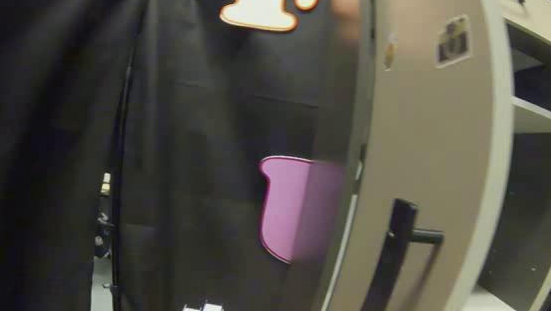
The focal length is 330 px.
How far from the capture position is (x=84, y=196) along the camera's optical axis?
0.56m

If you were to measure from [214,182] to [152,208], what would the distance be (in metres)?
0.16

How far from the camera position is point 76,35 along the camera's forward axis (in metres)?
0.46

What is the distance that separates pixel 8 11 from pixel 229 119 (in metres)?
0.53

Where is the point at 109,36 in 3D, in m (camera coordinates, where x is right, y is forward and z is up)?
(-0.328, 0.553, 0.289)

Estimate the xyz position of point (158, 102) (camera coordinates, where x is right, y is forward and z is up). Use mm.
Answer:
(-258, 672, 139)

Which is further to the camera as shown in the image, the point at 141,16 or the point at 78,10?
the point at 141,16

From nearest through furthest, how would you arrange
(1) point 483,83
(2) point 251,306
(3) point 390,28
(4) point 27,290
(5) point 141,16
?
(1) point 483,83
(3) point 390,28
(4) point 27,290
(5) point 141,16
(2) point 251,306

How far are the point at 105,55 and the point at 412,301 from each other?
0.67 m

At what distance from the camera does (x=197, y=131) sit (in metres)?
0.71

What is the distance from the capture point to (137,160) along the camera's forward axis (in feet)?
2.17

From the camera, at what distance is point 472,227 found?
5.61 inches

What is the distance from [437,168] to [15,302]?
27.41 inches

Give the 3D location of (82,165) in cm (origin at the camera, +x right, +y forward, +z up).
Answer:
(-38.1, 55.1, -1.7)

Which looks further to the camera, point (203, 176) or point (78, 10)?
point (203, 176)

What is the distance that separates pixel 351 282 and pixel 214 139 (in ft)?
1.65

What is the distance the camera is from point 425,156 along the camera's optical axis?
0.22 m

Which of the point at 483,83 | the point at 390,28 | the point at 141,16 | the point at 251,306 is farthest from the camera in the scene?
the point at 251,306

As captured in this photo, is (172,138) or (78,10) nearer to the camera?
(78,10)

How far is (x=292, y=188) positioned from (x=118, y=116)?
437 mm

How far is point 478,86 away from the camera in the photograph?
0.504ft

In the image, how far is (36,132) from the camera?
0.42m

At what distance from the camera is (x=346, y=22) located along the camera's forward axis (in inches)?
18.11
